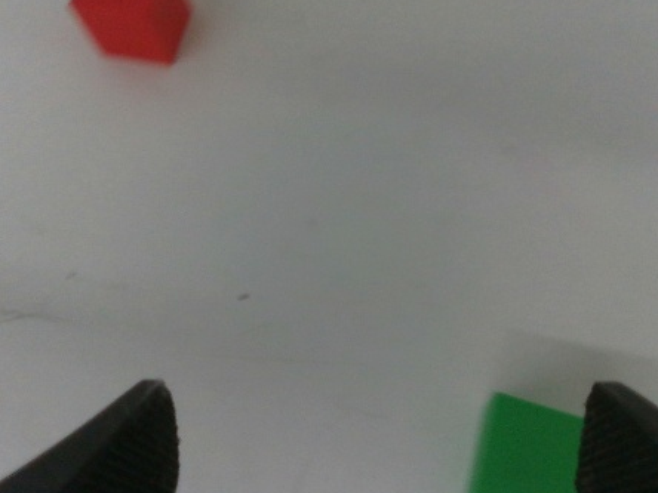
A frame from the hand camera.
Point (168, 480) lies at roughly eleven centimetres from the camera.
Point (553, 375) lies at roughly thirty-six centimetres from the camera.
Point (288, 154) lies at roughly forty-three centimetres from the camera.
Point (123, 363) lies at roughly thirty-eight centimetres from the camera.
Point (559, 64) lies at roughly forty-four centimetres from the camera.
